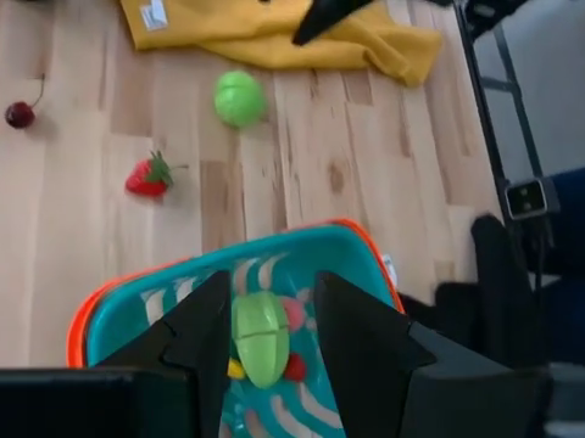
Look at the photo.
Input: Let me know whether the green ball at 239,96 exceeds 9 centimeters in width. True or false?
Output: False.
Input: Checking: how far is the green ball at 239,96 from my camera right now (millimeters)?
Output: 371 millimeters from the camera.
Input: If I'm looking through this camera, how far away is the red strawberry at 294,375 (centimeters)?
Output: It's 33.9 centimeters away.
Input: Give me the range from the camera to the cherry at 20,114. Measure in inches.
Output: The cherry at 20,114 sits about 12.4 inches away.
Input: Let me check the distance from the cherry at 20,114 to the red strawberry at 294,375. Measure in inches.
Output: It's about 12.3 inches.
